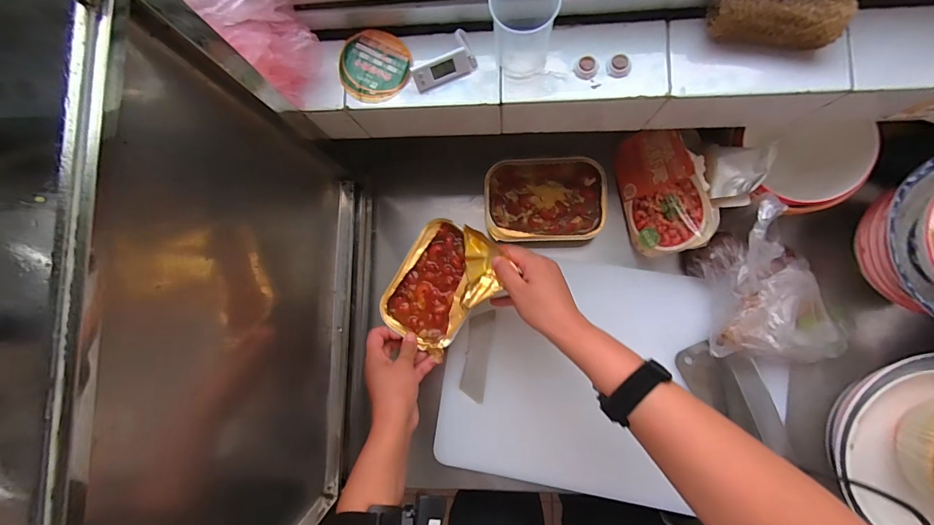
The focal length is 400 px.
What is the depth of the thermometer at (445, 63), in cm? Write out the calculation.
Edges: (410, 72), (470, 48)
Real size ≈ 5.9 cm
Size in the image = sqrt((470 - 410)^2 + (72 - 48)^2) = 65 px
Depth = focal length * real size / size in the image = 400 * 5.9 / 65 = 36.3 cm
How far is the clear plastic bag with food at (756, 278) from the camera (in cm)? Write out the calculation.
Edges: (760, 196), (836, 357)
Real size ≈ 19.7 cm
Size in the image = sqrt((836 - 760)^2 + (357 - 196)^2) = 178 px
Depth = focal length * real size / size in the image = 400 * 19.7 / 178 = 44.3 cm
